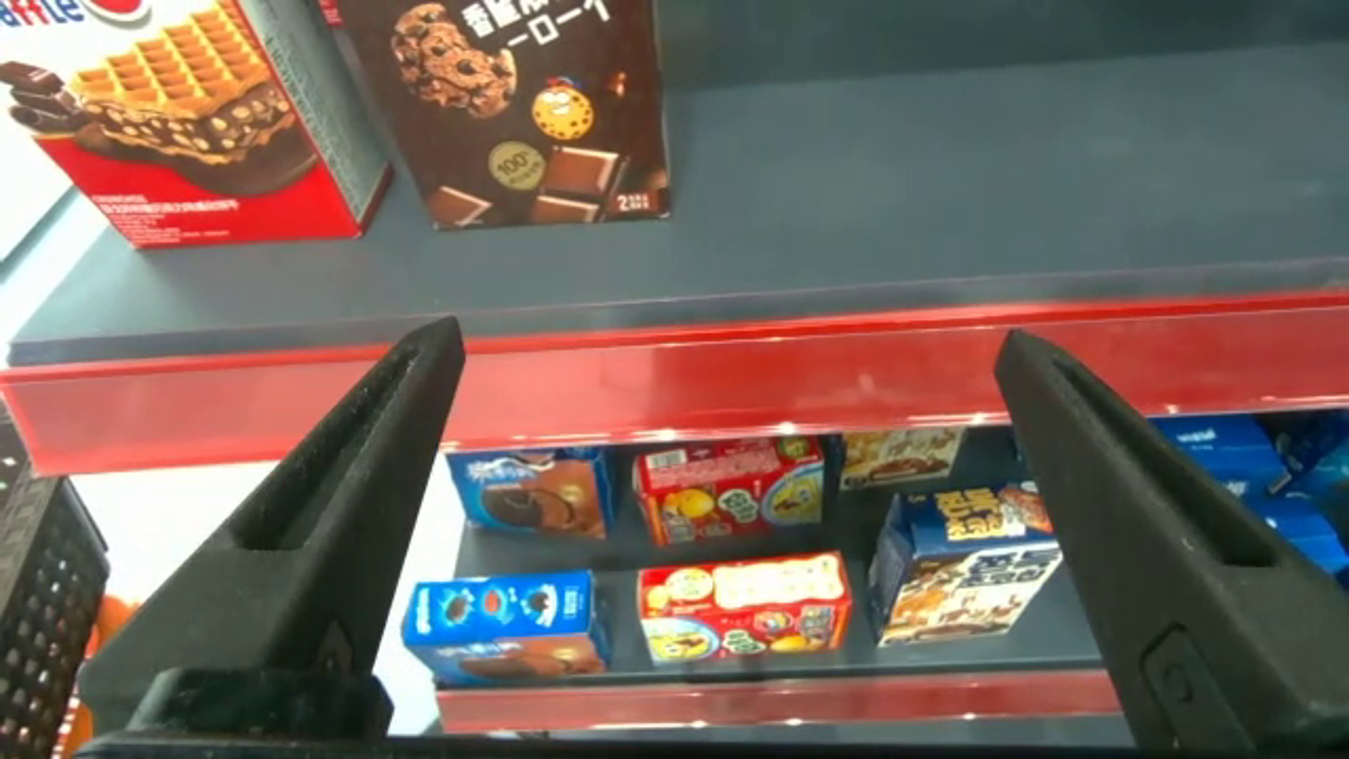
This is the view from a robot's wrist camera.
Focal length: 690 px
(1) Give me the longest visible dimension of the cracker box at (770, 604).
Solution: 0.141 metres.
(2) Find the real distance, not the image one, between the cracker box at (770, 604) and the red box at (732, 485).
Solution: 0.098 metres.
